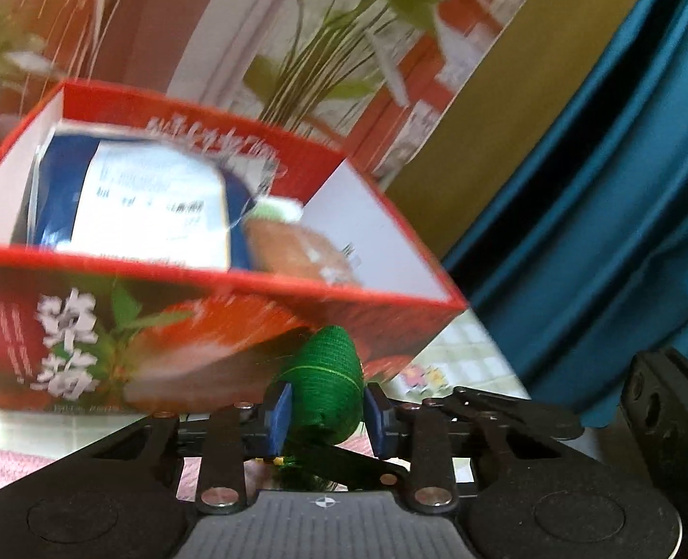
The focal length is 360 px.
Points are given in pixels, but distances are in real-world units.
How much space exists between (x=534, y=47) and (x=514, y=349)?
54.1 centimetres

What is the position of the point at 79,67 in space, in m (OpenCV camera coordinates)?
(-0.299, -0.254, 0.280)

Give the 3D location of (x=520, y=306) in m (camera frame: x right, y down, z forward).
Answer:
(0.312, 0.043, 0.585)

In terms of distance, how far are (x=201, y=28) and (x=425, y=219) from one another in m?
0.539

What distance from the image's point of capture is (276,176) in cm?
35.0

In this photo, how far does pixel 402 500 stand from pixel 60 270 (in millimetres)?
117

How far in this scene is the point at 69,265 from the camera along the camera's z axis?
9.2 centimetres

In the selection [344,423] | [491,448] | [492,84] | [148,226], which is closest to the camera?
[491,448]

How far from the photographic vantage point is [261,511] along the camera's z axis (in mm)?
54

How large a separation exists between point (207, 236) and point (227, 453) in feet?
0.441

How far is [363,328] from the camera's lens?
19.1cm

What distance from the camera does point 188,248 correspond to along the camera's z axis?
16.9 centimetres

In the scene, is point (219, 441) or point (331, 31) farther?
point (331, 31)

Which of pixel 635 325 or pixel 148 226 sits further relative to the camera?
pixel 635 325

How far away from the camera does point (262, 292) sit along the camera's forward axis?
141mm

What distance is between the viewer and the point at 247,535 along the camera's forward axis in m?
0.047

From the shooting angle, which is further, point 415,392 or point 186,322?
point 415,392

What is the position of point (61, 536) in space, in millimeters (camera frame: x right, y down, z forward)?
(-47, 42, 34)

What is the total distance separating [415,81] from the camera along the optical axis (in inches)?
18.65

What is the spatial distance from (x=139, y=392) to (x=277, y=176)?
0.838 ft

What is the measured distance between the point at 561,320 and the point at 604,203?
0.199 metres

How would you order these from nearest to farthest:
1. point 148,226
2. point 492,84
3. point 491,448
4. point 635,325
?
point 491,448
point 148,226
point 635,325
point 492,84

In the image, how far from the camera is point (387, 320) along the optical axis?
196 millimetres
